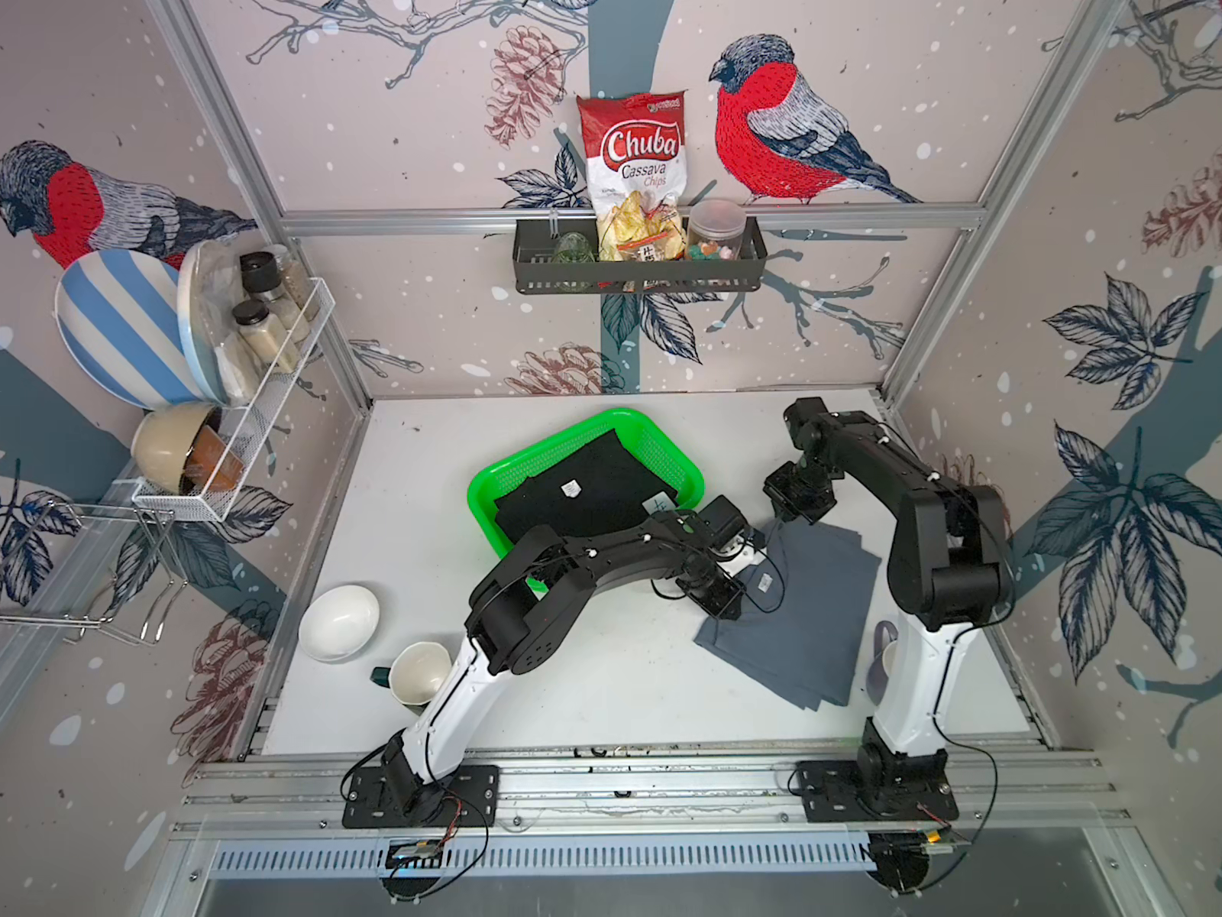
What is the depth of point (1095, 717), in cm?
80.9
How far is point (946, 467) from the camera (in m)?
1.090
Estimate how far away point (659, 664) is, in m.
0.864
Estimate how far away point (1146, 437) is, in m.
0.701
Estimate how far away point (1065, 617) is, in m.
0.825
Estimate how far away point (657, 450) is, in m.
1.040
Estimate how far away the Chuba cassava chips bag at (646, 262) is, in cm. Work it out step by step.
Actual span ≈ 14.2 cm
Opposite edges: (602, 262), (690, 261)
Apparent span = √((690 - 602)² + (262 - 261)²) = 88 px
Focal length ≈ 560 px
Depth = focal length · actual span / apparent span = 560 · 14.2 / 88 = 90.4 cm
